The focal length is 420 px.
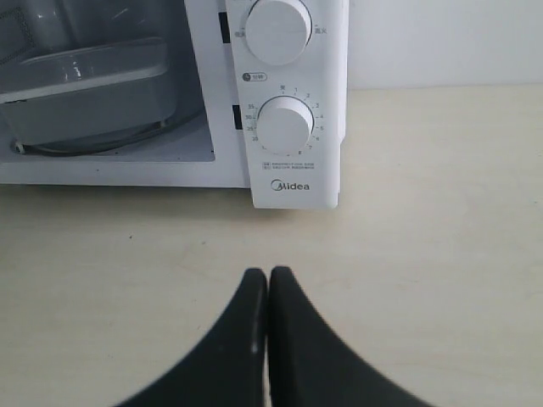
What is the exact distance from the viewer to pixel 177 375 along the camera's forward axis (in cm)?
6.7

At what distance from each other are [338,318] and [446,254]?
114 millimetres

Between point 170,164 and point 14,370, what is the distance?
212mm

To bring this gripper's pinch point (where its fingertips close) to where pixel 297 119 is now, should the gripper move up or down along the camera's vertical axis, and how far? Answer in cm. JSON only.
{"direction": "up", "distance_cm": 8.3}

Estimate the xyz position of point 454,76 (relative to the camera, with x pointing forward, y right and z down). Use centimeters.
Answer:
(60.8, 26.6, -15.6)

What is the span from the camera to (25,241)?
1.394ft

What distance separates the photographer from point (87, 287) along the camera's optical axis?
1.194 feet

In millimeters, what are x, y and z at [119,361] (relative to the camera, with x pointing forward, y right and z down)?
(303, -108, 127)

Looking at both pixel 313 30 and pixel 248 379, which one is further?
pixel 313 30

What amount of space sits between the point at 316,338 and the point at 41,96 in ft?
1.343

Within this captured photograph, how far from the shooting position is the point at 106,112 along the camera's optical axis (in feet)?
1.378

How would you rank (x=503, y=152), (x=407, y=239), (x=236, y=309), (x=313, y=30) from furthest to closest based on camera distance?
1. (x=503, y=152)
2. (x=407, y=239)
3. (x=313, y=30)
4. (x=236, y=309)

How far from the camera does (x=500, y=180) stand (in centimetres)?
43.2

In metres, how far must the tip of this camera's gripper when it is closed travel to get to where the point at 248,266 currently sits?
0.249

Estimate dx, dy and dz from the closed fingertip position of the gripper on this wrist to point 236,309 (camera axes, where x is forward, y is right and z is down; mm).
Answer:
(-29, -7, -5)

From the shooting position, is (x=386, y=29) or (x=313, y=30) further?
(x=386, y=29)

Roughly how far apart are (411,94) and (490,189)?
239mm

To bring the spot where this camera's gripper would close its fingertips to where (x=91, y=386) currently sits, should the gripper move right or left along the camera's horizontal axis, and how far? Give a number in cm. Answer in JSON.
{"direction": "left", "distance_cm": 12.2}

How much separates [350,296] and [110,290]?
202 mm

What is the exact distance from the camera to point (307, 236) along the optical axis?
1.274ft

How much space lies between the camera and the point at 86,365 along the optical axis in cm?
30.3

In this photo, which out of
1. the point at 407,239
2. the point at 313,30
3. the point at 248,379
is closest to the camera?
the point at 248,379

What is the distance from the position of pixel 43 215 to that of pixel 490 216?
0.453 metres

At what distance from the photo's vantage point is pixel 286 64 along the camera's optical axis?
31.4 centimetres

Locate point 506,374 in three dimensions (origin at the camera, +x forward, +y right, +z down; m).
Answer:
(0.267, 0.150, 0.120)

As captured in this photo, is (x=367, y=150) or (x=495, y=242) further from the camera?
(x=367, y=150)

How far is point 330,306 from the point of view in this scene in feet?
1.061
